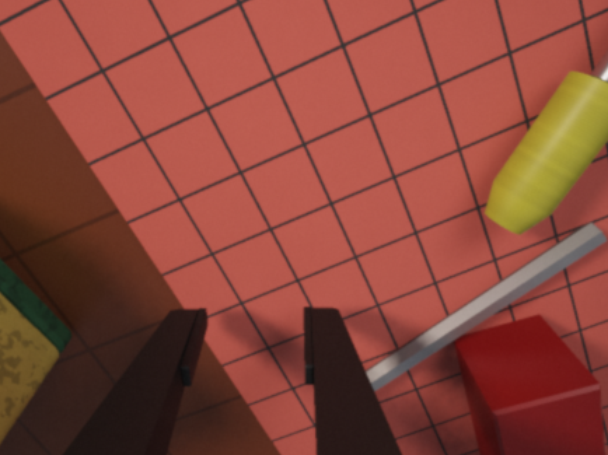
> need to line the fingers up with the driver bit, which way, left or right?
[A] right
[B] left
A
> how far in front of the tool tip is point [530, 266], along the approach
0.006 m.
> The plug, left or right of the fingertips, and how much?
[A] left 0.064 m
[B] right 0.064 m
B
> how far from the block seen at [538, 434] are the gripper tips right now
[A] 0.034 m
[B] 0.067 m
B
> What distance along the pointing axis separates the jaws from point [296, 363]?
0.007 m.
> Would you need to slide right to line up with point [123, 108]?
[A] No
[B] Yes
A
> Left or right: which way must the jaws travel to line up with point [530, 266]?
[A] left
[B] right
B
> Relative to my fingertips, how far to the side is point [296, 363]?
Right 0.009 m.
